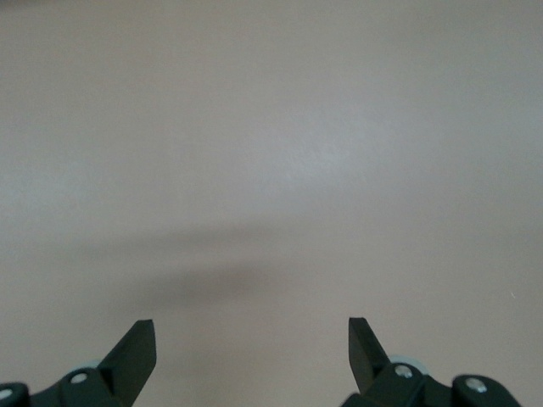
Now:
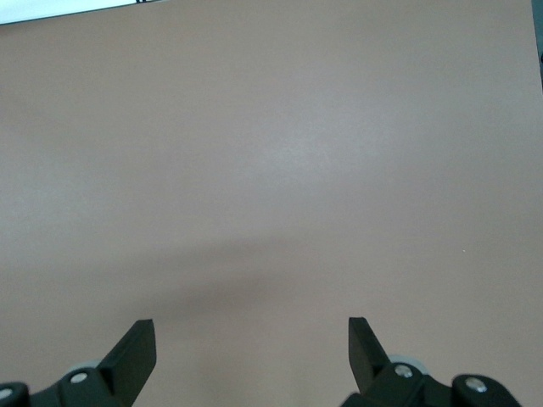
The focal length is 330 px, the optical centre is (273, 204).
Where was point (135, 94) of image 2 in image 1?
[145, 88]
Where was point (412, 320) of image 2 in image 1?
[448, 369]
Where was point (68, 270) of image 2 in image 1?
[54, 287]
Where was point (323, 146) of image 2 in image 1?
[361, 163]
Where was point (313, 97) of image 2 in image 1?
[353, 106]
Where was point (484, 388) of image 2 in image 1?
on the gripper
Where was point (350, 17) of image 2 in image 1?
[403, 15]
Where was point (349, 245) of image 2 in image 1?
[382, 279]
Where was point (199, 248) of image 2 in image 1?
[209, 272]
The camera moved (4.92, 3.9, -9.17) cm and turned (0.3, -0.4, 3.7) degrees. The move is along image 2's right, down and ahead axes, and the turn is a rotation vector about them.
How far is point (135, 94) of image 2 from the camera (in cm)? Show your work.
In image 1: (145, 88)
Lens distortion: small
Without the rotation = (145, 88) rotated by (-0.3, 0.4, -3.7) degrees = (141, 99)
Disparity in x = 141 − 135 = 6 px, too small to triangulate
Depth by eye ≈ 64.6 cm
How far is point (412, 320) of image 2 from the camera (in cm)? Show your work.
In image 1: (448, 369)
Lens distortion: small
Without the rotation = (448, 369) rotated by (-0.3, 0.4, -3.7) degrees = (462, 360)
Disparity in x = 462 − 412 = 50 px
Pixels from centre = 462 − 273 = 189 px
Depth = (focal length × move right − pixels from centre × move ahead) / disparity = (330 × 4.92 − 189 × (-9.17)) / 50 = (1623.6 − (-1733.13)) / 50 = 3356.73 / 50 = 67.1 cm
